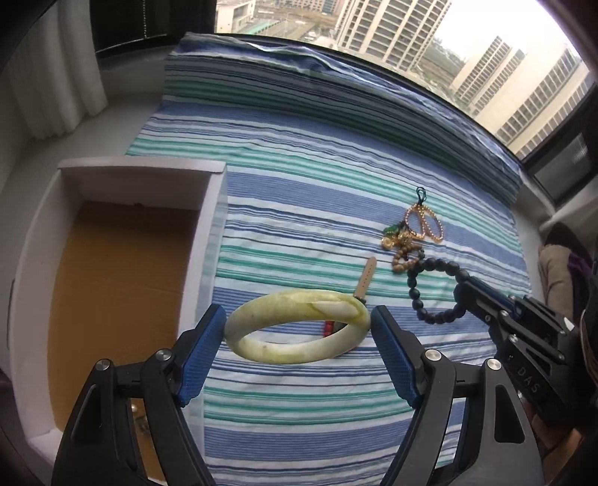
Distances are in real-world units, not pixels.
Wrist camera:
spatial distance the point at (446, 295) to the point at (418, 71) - 24.7 in
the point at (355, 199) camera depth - 16.5 in
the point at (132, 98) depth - 16.3 in
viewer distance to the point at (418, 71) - 18.2 in
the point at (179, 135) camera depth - 15.5 in
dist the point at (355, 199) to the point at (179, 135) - 15.1 in
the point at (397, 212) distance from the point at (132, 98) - 29.2 in
